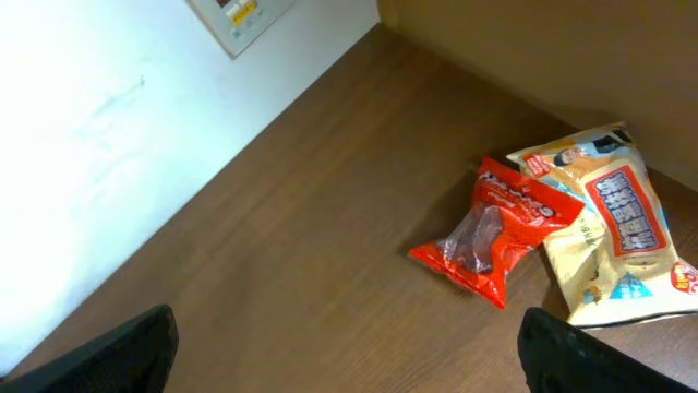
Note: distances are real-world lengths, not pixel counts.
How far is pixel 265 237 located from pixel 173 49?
25.6 cm

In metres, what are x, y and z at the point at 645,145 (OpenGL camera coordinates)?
(0.322, 0.053, -0.377)

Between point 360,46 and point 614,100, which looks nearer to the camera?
point 614,100

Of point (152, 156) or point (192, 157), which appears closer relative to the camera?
point (152, 156)

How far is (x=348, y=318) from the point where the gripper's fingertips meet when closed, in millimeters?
338

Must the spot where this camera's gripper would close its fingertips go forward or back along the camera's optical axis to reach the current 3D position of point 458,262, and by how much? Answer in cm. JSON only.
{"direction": "forward", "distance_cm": 27.1}

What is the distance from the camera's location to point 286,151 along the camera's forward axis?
539 mm

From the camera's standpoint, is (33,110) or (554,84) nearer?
(33,110)

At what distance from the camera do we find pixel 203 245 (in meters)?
0.512

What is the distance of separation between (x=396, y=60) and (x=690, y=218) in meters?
0.409

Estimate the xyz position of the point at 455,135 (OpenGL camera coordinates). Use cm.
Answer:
(14.6, 7.9, -47.2)

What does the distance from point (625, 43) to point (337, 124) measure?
0.344 metres

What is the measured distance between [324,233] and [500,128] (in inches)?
10.50

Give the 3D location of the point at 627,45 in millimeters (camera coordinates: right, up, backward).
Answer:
(257, 137, -320)

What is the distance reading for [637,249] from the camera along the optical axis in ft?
1.055

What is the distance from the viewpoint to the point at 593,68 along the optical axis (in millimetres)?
360

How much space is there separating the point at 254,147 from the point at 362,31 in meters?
0.262

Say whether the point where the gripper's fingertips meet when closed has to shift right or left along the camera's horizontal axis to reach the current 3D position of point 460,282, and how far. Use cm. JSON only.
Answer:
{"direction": "right", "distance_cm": 11.9}

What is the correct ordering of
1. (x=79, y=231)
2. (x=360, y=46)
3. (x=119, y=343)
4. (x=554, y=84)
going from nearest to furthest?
1. (x=119, y=343)
2. (x=554, y=84)
3. (x=79, y=231)
4. (x=360, y=46)

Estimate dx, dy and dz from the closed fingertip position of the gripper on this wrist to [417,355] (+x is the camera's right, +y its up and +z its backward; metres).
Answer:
(0.077, -0.137, -0.284)

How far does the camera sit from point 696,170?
354mm

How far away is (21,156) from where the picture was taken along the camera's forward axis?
369 mm

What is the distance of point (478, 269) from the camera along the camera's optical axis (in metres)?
0.354

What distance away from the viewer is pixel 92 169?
42.5 centimetres

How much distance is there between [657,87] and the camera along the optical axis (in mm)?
326

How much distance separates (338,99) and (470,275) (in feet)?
1.089

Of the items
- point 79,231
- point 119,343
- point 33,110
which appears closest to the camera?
point 119,343
